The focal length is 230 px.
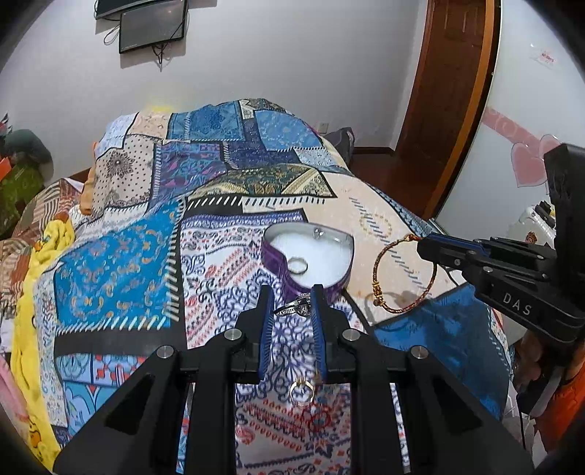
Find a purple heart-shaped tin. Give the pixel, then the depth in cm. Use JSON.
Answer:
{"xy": [278, 261], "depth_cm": 21.6}

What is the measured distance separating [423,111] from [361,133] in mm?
635

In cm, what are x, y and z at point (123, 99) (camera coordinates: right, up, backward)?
(-102.0, 82.1, -87.0)

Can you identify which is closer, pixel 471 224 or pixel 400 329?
pixel 400 329

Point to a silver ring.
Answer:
(294, 308)

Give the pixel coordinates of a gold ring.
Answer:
[302,390]

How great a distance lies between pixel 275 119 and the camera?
0.696 meters

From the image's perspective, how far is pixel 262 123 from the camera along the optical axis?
679mm

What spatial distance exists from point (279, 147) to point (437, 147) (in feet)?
5.081

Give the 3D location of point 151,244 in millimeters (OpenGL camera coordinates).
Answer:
(-182, -11, -248)

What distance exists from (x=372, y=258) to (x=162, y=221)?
0.940 ft

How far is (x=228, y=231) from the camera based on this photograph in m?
0.262

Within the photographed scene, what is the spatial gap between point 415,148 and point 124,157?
6.850 feet

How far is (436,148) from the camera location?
4.858 ft

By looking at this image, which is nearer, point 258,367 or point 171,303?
point 258,367

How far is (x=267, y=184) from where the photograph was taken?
0.337 meters

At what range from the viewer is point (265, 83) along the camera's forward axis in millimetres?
1226

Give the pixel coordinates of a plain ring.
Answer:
(298, 264)

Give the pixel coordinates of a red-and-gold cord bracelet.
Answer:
[402, 278]

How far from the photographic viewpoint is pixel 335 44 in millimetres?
1139

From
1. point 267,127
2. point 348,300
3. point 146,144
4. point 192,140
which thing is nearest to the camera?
point 348,300

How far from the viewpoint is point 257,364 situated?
0.069 meters
